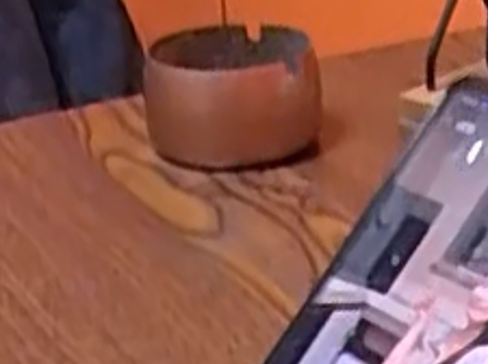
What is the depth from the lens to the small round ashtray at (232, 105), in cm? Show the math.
Edges: (143, 93), (321, 93)
True size parallel to the image plane ≈ 9.0 cm
Size in pixels = 321 − 143 = 178 px
Focal length ≈ 1310 px
Distance from the camera = focal length × true size ÷ size in pixels = 1310 × 9.0 ÷ 178 = 66.2 cm
